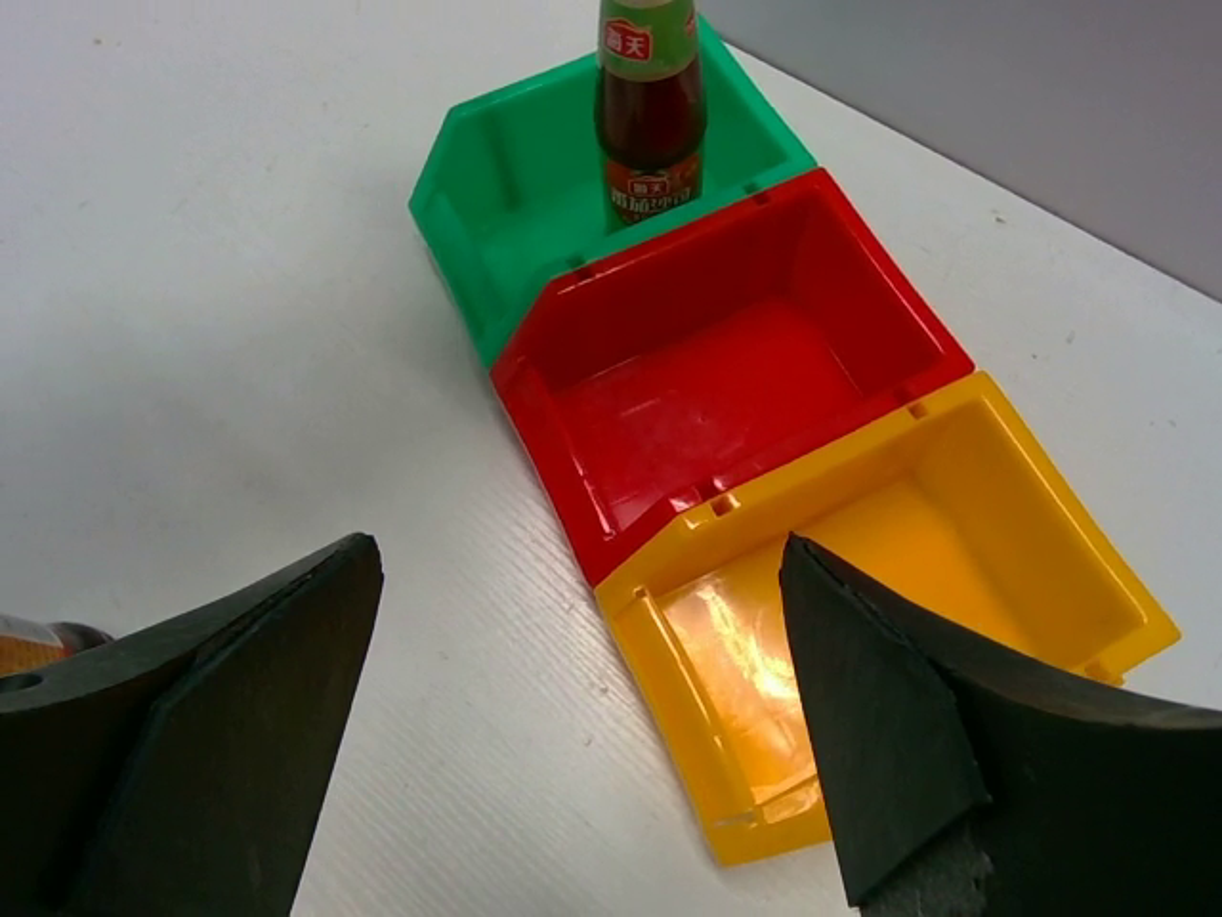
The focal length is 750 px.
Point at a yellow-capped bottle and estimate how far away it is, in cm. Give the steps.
Position in the image: (648, 113)
Edges: (596, 111), (703, 111)
Apparent size = 703 - 596 = 107 px
True size ≈ 4.7 cm
Depth = focal length * true size / apparent size = 750 * 4.7 / 107 = 32.9 cm
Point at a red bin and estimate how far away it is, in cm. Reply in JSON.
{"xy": [764, 346], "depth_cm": 39.5}
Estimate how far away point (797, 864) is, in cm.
30.4
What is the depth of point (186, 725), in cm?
8.1
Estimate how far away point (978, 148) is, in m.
0.42
